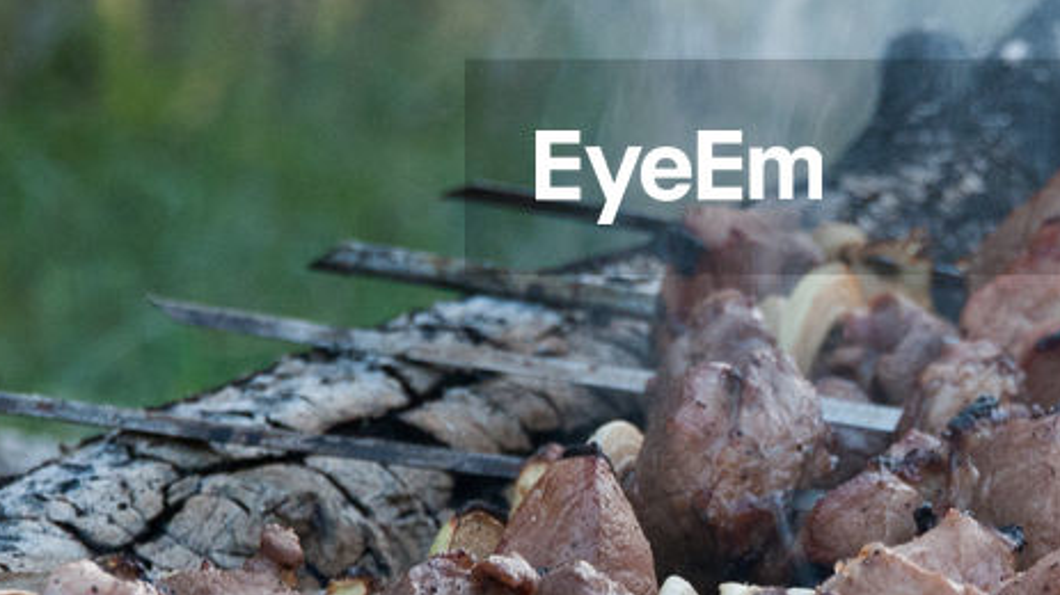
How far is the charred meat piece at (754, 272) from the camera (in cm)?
106.3
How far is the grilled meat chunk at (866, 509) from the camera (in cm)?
89.9
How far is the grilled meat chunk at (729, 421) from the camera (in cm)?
92.3
